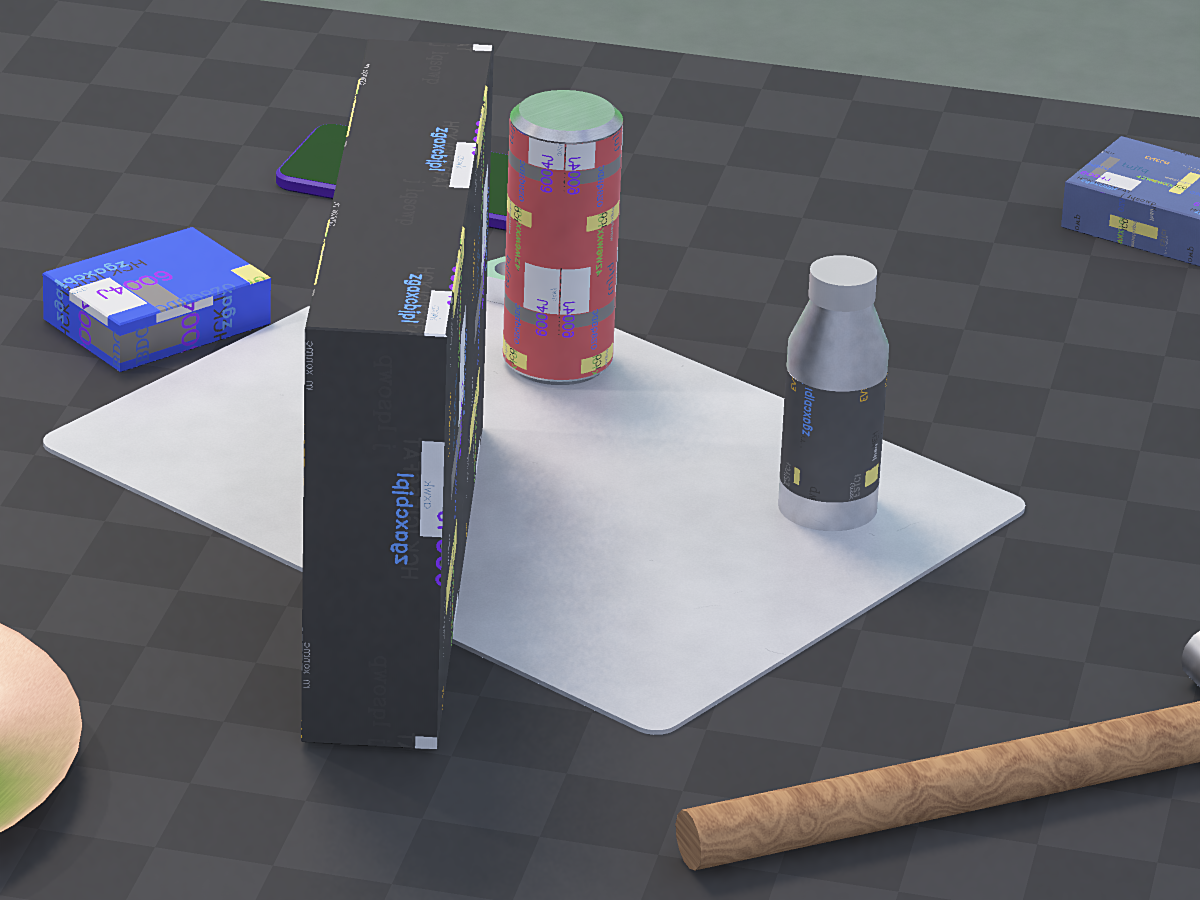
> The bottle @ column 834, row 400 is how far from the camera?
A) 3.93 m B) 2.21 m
B)
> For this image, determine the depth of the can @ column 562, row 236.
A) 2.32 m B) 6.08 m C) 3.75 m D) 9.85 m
A)
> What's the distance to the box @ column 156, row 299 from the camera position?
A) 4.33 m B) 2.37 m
B)
